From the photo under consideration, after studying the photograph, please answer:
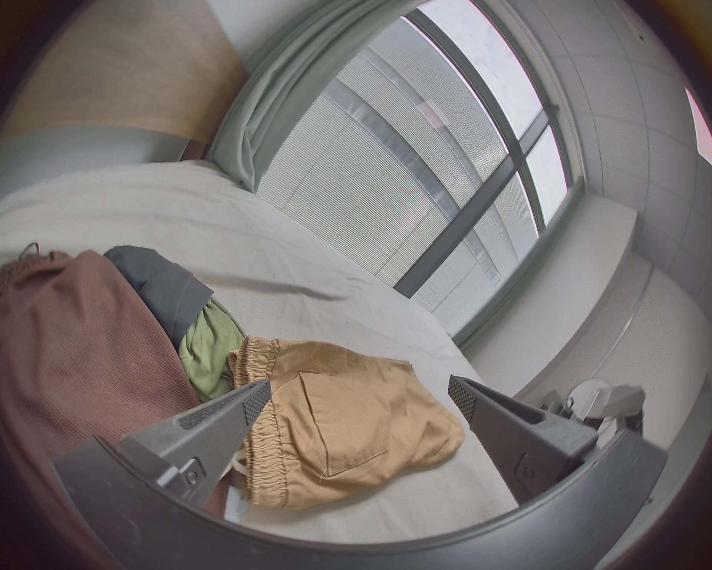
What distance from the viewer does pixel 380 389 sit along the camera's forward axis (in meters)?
0.322

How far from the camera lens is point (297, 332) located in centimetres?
33.7

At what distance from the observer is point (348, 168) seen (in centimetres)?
98.3

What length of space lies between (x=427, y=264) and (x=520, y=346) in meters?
1.314

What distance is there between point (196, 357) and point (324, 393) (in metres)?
0.152

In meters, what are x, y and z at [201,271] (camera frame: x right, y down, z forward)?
(-0.253, -0.024, 0.262)

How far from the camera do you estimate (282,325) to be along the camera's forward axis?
0.324 m

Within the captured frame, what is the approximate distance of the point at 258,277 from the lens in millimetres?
366

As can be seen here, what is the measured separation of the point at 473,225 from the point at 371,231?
2.642 feet

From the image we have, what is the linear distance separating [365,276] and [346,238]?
0.980 ft

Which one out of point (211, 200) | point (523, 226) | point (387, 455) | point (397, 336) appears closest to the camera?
point (387, 455)

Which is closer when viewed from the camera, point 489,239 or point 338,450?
point 338,450

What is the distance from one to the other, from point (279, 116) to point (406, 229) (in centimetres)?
101.3

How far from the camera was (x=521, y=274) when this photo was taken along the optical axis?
1.588m

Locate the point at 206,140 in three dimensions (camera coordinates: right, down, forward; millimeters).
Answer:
(-696, -678, 609)

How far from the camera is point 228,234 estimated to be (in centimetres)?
40.9

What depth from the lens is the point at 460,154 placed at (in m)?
1.096

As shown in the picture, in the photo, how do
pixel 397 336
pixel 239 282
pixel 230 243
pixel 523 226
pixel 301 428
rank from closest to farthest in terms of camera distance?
pixel 301 428, pixel 239 282, pixel 230 243, pixel 397 336, pixel 523 226

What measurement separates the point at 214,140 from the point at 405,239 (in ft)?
4.211

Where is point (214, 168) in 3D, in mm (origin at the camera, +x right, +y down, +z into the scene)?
(-642, -533, 660)

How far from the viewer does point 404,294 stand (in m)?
1.476

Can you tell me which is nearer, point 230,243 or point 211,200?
point 230,243

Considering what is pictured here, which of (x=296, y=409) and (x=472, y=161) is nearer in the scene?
(x=296, y=409)
